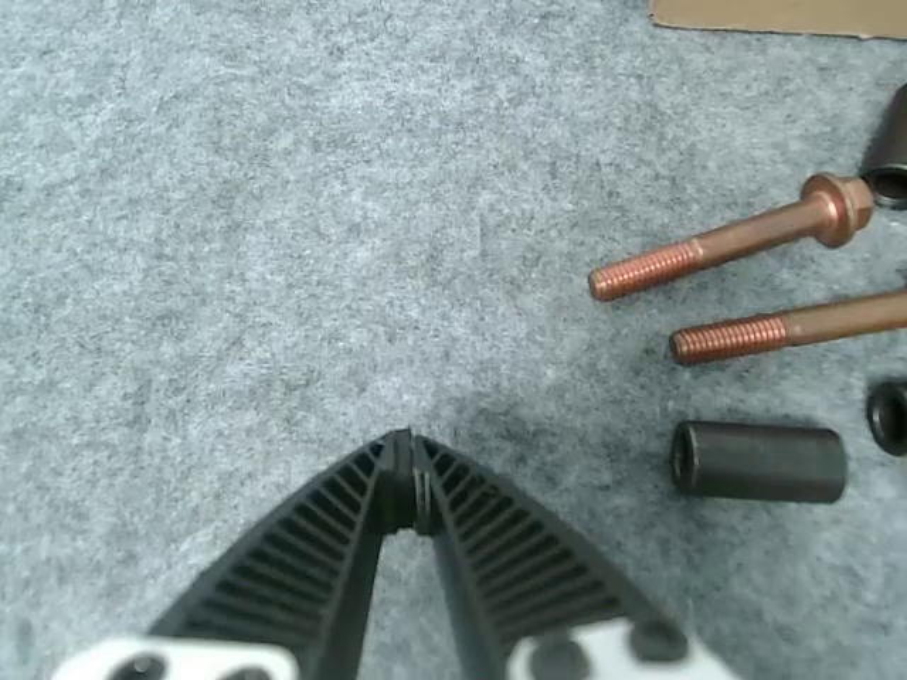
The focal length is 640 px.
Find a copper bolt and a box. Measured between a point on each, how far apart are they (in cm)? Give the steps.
Copper bolt: pixel (832, 208), depth ≈ 16.8 cm
Box: pixel (848, 20), depth ≈ 19.5 cm
Offset in the image plane ≈ 6.7 cm
Depth offset = 19.5 - 16.8 = 2.7 cm
Distance = sqrt(offset in the image plane^2 + depth offset^2) = sqrt(6.7^2 + 2.7^2) = 7.2 cm
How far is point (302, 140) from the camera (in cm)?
20.2
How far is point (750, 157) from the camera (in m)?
0.191
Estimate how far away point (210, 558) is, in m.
0.159
